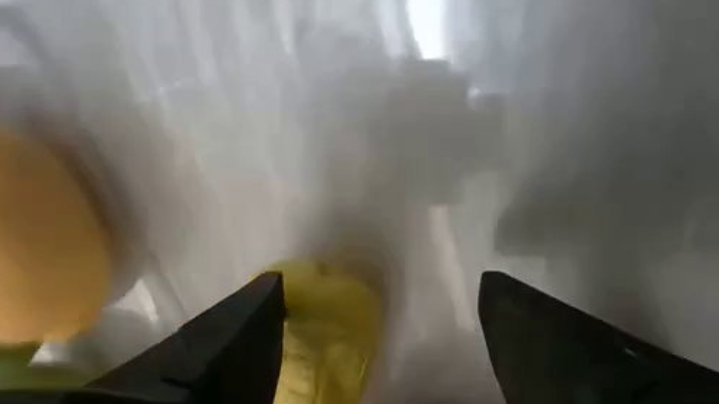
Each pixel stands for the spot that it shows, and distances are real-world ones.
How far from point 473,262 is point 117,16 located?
0.127 meters

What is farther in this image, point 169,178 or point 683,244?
point 169,178

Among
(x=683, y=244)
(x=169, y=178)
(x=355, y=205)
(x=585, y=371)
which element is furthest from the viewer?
(x=169, y=178)

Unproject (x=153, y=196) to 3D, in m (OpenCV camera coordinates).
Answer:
(-0.072, -0.002, 0.161)

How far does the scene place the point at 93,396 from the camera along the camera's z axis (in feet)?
0.123

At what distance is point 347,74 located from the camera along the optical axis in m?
0.121

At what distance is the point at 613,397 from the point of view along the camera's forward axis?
0.063 m

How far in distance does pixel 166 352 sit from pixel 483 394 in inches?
4.16

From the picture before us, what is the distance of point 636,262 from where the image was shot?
0.368 ft

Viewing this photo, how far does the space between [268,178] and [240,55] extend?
0.035 m

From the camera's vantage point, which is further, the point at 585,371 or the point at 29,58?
the point at 29,58

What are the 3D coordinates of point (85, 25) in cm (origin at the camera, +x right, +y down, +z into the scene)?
(-8.7, -5.6, 14.5)

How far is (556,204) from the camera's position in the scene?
114 millimetres

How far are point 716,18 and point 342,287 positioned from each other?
9.7cm

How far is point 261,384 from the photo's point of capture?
0.084 meters

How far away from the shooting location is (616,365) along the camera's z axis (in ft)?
0.212

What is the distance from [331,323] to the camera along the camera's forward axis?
0.118 m

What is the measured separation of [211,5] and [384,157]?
0.063 meters

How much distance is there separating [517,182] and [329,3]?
0.207 feet

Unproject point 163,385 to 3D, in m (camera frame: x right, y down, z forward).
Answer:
(-0.024, 0.023, 0.057)

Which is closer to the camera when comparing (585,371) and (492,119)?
(585,371)

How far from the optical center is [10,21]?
0.156 m

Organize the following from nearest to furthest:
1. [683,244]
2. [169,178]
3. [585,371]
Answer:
[585,371]
[683,244]
[169,178]
